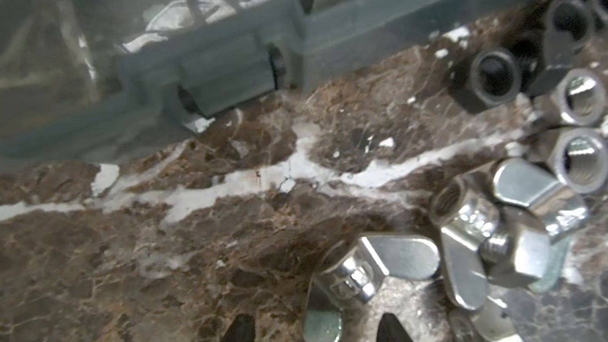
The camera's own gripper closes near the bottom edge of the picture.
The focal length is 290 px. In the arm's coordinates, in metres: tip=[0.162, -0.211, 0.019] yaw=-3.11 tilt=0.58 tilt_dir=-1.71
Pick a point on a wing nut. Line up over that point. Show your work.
Wing nut: pixel (355, 281)
Where the gripper would land: (310, 325)
Error right in the picture ~ 0.014 m
Error up in the picture ~ 0.017 m
Picture right, in the arm's axes = (cos(yaw), sin(yaw)) = (cos(-3.11), sin(-3.11)) = (-1.000, -0.032)
Picture up, in the arm's axes = (-sin(yaw), cos(yaw)) = (0.032, -1.000)
Move = error right * picture right + error up * picture up = 0.014 * (-1.000, -0.032) + 0.017 * (0.032, -1.000) = (-0.013, -0.017) m
Goal = tip + move = (0.162, -0.211) + (-0.013, -0.017) = (0.149, -0.228) m
Distance to move = sqrt((-0.013)**2 + (-0.017)**2) = 0.021 m
Lined up before moving (within 0.02 m)? 0.021 >= 0.02, so no
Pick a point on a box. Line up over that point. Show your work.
Box: pixel (351, 28)
Where the gripper would land: (310, 325)
Error right in the picture ~ 0.004 m
Error up in the picture ~ 0.077 m
Picture right, in the arm's axes = (cos(yaw), sin(yaw)) = (cos(-3.11), sin(-3.11)) = (-1.000, -0.032)
Picture up, in the arm's axes = (-sin(yaw), cos(yaw)) = (0.032, -1.000)
Move = error right * picture right + error up * picture up = 0.004 * (-1.000, -0.032) + 0.077 * (0.032, -1.000) = (-0.002, -0.077) m
Goal = tip + move = (0.162, -0.211) + (-0.002, -0.077) = (0.160, -0.288) m
Distance to move = sqrt((-0.002)**2 + (-0.077)**2) = 0.077 m
Lined up before moving (within 0.02 m)? 0.077 >= 0.02, so no
